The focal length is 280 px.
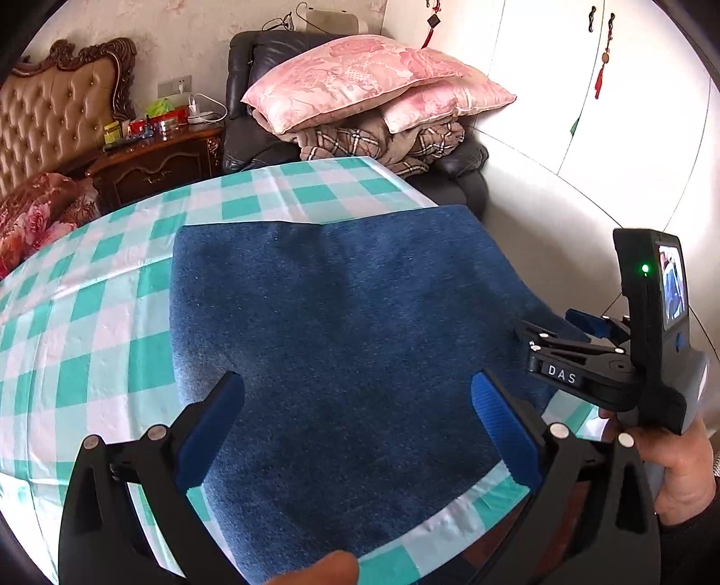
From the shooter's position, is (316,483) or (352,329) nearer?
(316,483)

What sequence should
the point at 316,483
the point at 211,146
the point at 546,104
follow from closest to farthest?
1. the point at 316,483
2. the point at 546,104
3. the point at 211,146

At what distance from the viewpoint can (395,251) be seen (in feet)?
0.80

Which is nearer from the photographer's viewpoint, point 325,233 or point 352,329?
point 352,329

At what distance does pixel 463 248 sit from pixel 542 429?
21.7 centimetres

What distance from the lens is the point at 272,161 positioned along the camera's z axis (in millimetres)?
579

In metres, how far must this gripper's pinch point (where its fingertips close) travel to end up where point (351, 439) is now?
0.05

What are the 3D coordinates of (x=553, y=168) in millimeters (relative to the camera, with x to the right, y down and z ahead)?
(633, -419, 663)

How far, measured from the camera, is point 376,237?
0.25m

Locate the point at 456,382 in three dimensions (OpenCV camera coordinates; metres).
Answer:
(0.067, 0.058, 0.175)

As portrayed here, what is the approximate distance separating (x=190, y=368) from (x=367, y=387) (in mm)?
117

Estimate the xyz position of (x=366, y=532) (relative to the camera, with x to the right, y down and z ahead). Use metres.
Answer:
(0.004, 0.117, 0.102)

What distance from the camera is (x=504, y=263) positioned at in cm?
26.1

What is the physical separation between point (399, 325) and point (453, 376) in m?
0.06

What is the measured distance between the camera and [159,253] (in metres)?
0.28

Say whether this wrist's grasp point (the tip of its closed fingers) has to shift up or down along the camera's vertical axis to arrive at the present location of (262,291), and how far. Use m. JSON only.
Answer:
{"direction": "up", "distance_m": 0.039}

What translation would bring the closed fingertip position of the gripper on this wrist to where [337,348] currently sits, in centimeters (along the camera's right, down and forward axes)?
(-1.4, -0.1, 5.4)

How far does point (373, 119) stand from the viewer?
27.24 inches

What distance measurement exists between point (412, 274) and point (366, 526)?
19.3cm

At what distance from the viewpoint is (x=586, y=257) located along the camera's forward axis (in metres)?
0.66

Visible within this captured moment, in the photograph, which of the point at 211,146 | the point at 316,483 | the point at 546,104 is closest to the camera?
the point at 316,483

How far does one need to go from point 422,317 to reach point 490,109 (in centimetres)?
92.0

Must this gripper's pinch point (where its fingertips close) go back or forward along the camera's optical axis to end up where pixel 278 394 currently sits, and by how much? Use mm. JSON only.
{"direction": "forward", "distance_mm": 25}

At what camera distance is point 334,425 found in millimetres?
148

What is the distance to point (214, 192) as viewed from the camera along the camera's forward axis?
384 millimetres

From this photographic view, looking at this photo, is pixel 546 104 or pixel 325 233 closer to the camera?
pixel 325 233

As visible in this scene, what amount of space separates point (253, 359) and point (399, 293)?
12.3cm
